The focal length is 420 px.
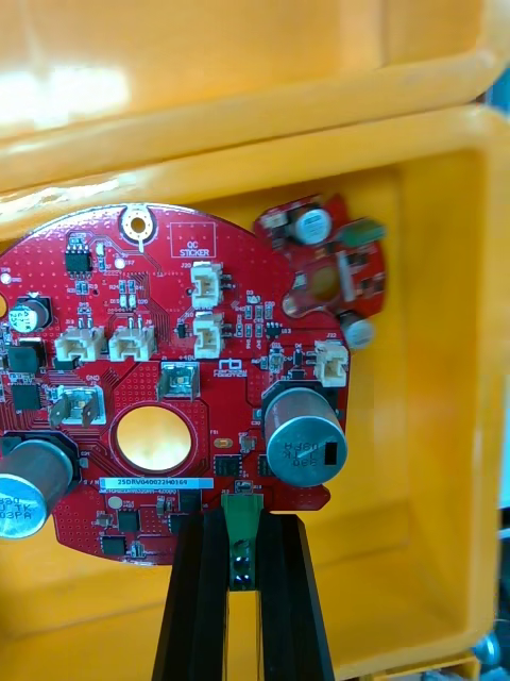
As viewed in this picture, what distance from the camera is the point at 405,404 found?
267 mm

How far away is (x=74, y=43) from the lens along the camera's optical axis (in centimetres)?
17.7

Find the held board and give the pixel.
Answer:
[159,362]

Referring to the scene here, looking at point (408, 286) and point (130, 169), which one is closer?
point (130, 169)

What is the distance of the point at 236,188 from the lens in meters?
0.14

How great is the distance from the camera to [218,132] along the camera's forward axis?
5.36 inches

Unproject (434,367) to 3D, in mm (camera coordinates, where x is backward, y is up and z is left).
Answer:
(-225, -20, -102)

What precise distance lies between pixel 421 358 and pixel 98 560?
0.816 ft

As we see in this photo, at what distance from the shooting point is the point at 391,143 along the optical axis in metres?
0.14

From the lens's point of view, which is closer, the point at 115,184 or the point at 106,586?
the point at 115,184

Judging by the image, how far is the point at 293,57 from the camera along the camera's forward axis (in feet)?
0.62

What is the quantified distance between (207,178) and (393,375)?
175mm

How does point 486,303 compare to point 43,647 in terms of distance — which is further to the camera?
point 43,647

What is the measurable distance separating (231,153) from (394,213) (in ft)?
0.38

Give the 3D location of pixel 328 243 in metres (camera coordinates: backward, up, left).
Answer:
(-0.213, 0.044, -0.043)

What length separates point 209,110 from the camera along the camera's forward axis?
133 millimetres

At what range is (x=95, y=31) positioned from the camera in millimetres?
176

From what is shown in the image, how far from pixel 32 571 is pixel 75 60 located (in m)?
0.31
